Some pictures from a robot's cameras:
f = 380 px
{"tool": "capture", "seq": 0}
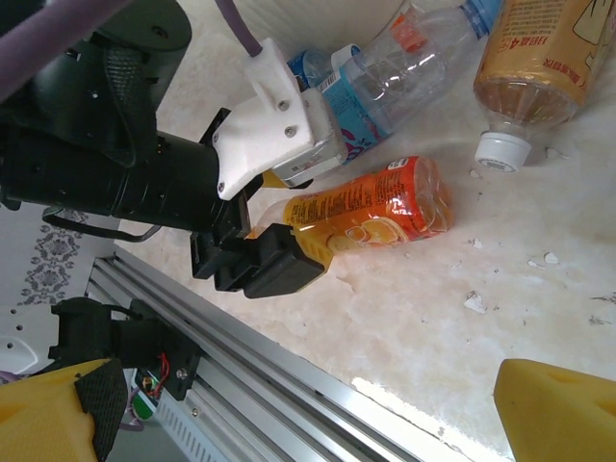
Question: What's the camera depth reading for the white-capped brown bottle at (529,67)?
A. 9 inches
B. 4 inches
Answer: A

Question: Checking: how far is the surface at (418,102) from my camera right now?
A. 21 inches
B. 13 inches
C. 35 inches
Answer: B

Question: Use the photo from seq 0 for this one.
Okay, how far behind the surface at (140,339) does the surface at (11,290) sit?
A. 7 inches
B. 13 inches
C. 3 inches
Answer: A

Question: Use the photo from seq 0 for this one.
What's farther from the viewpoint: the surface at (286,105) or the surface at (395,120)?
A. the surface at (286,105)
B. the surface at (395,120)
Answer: B

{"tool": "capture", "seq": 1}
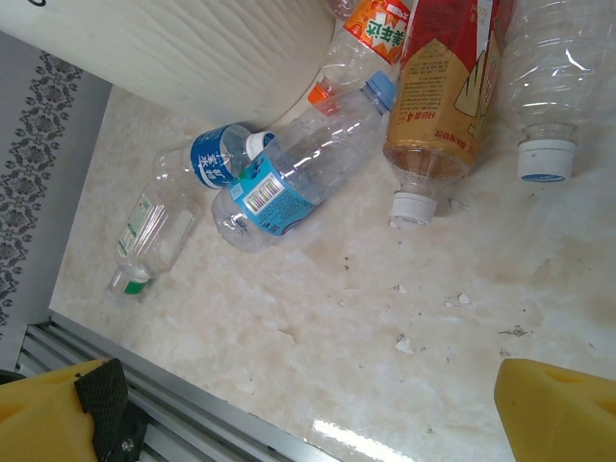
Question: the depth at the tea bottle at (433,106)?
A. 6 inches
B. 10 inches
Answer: B

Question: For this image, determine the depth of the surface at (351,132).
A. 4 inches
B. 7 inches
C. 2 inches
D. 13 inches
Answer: D

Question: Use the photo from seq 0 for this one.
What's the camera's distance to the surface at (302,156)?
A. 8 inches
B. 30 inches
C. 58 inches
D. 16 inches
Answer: A

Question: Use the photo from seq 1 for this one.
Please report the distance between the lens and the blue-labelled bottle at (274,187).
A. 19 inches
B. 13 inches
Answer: B

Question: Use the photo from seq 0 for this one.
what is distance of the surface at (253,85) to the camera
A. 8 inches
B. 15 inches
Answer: A

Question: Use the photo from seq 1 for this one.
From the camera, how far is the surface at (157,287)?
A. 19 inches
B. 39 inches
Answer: A

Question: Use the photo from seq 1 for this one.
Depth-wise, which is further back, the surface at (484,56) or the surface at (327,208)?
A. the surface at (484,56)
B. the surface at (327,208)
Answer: B

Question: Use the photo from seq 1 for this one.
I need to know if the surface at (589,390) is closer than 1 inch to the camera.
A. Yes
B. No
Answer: B

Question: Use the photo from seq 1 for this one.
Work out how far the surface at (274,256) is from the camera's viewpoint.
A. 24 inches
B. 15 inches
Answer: B

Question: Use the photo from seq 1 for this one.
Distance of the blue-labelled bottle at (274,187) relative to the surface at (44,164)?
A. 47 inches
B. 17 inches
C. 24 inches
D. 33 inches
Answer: C

